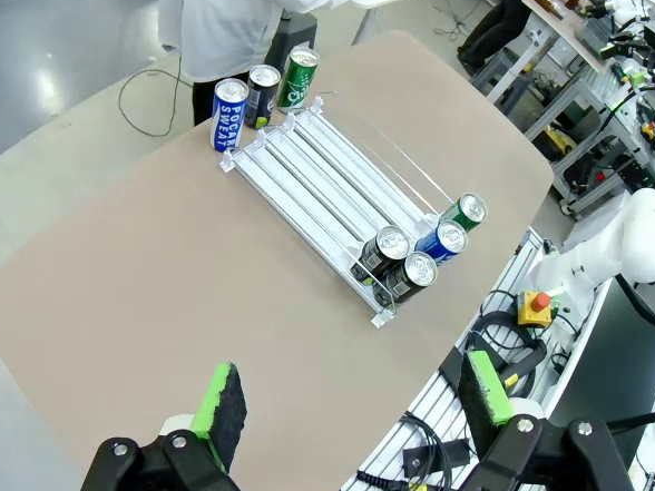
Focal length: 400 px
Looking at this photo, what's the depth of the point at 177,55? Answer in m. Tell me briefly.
Maybe 1.89m.
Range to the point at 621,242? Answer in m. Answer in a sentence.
I'd say 0.72m.
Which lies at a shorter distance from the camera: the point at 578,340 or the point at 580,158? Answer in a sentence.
I'd say the point at 578,340.
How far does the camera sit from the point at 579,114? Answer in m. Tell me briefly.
About 2.23m from the camera.
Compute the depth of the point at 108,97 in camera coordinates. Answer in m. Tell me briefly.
Looks like 1.65m.
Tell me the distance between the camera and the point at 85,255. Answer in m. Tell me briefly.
0.53m or so.
